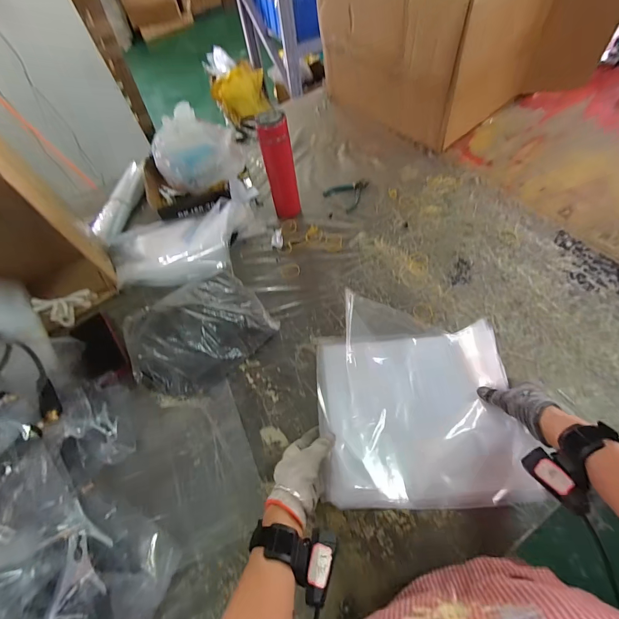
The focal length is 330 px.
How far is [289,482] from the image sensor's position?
16.89 inches

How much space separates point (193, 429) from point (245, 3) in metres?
2.484

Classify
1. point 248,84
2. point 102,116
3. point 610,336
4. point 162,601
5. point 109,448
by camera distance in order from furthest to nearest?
point 248,84 > point 102,116 > point 610,336 > point 109,448 > point 162,601

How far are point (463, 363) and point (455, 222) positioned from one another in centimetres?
36.1

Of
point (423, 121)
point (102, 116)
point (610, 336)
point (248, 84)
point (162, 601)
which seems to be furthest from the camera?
point (248, 84)

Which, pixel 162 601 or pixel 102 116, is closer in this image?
pixel 162 601

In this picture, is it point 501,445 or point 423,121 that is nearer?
point 501,445

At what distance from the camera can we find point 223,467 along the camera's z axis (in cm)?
53.6

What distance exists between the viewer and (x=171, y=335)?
60.7 centimetres

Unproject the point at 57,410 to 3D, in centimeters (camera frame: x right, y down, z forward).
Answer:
(-41.4, 16.7, 54.0)

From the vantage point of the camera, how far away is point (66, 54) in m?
1.133

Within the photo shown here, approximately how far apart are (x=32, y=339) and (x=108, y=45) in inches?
84.56

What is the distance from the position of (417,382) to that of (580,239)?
1.674 feet

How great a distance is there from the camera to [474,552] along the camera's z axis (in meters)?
0.446

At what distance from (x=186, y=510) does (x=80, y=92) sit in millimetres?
1464

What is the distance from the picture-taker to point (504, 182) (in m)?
0.841

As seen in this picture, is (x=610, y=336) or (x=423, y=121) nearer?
(x=610, y=336)

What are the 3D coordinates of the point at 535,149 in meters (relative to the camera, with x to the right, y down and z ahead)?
(0.617, -0.437, 0.896)

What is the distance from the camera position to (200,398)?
59.0 cm

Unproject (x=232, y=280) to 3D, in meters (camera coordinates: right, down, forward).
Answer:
(-0.161, -0.061, 0.682)

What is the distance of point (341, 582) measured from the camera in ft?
1.440

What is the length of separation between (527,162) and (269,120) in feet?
2.161

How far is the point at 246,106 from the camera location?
2.139 m
